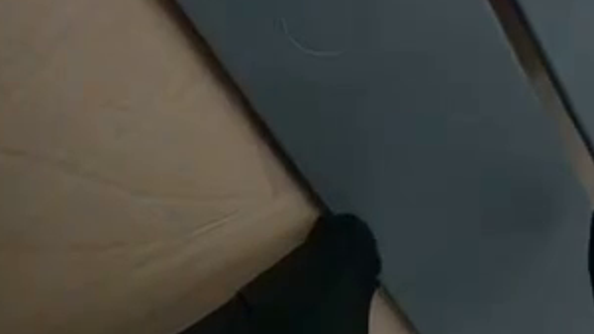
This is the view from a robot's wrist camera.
In the actual world, the point at <123, 22> is how far from the point at <32, 38>?
Answer: 0.4 inches
What's the camera depth reading for the point at <32, 56>?
[A] 2.3 inches
[B] 3.3 inches
Answer: [B]
What's the range from the camera to the point at <44, 109>?
[A] 3.3 inches
[B] 8.3 inches
[C] 5.2 inches
Answer: [A]
Measure the straight-line distance from the point at <212, 289> to the point at <32, 56>.
[A] 4.2 inches
[B] 6.9 inches
[C] 2.5 inches
[D] 1.5 inches
Answer: [D]
Would the point at <212, 289> be more than 3 inches from the camera in this shot?
[A] Yes
[B] No
Answer: [A]
What's the distance from my viewpoint to the point at <32, 38>?
[A] 7.3 inches
[B] 4.9 inches
[C] 3.3 inches
[D] 11.0 inches
Answer: [C]
The point at <442, 317> or the point at <123, 22>: which one is nearer the camera?
[A] the point at <442, 317>
[B] the point at <123, 22>
Answer: [B]
Looking at this photo, what's the depth of the point at <256, 206>?
[A] 2.3 inches
[B] 1.4 inches
[C] 3.8 inches
Answer: [C]
